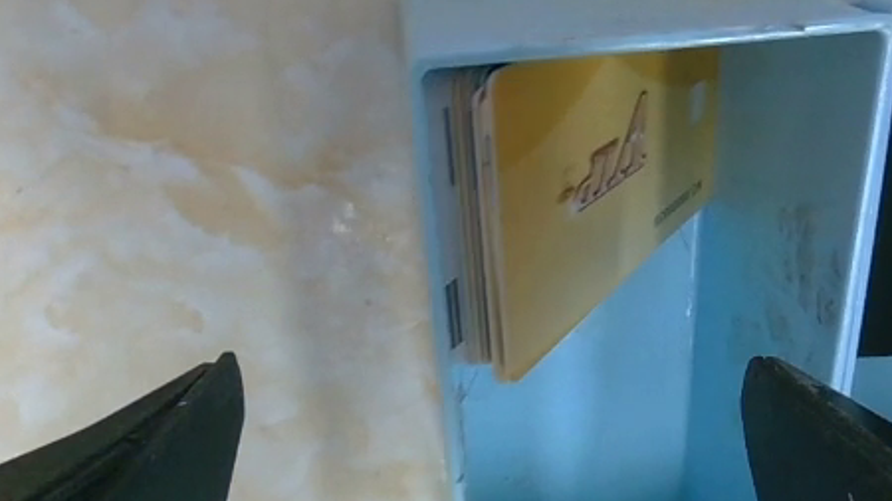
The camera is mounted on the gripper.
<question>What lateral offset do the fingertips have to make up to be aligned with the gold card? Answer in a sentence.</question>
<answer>The lateral move that lines the hand up with the gold card is 0.020 m to the right.</answer>
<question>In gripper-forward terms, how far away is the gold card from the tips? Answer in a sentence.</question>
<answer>The along-axis distance from the fingertips to the gold card works out to 0.039 m.</answer>
